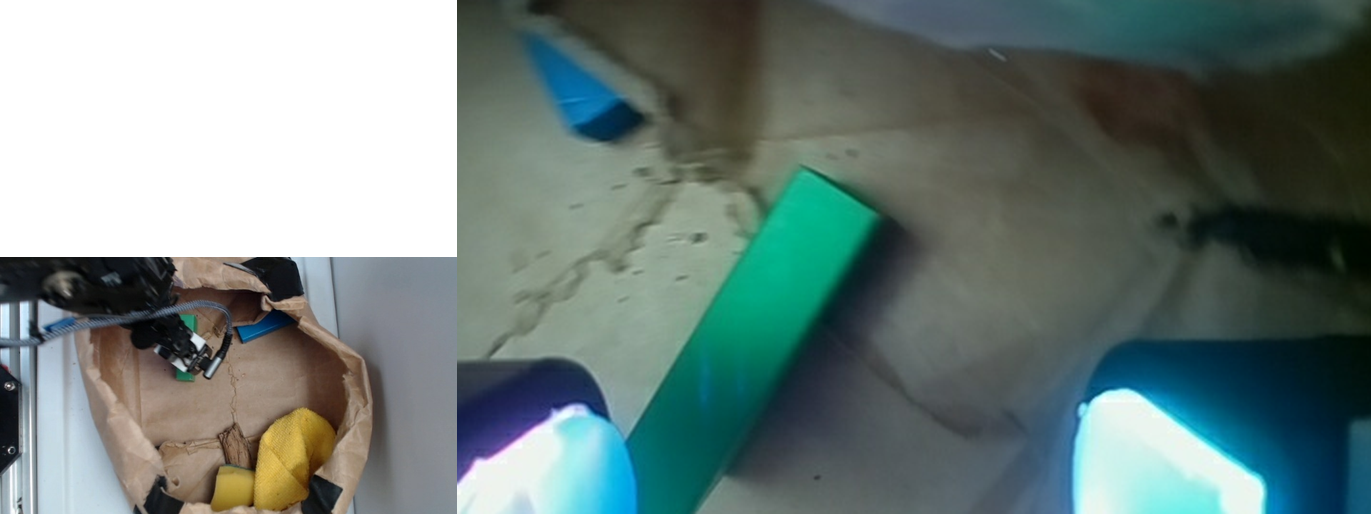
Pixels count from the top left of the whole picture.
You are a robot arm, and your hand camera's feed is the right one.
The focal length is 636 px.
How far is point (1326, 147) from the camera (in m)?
0.12
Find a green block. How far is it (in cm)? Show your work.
Pixel: (756, 348)
Opposite edges: (696, 329), (777, 382)
Apparent size = √((777 − 696)² + (382 − 329)²) = 97 px
Real size ≈ 1.5 cm
Distance = focal length × real size / apparent size = 636 × 1.5 / 97 = 9.8 cm
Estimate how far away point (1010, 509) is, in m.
0.11
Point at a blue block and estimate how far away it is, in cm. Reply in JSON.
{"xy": [574, 89], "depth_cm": 12.5}
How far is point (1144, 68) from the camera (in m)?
0.12
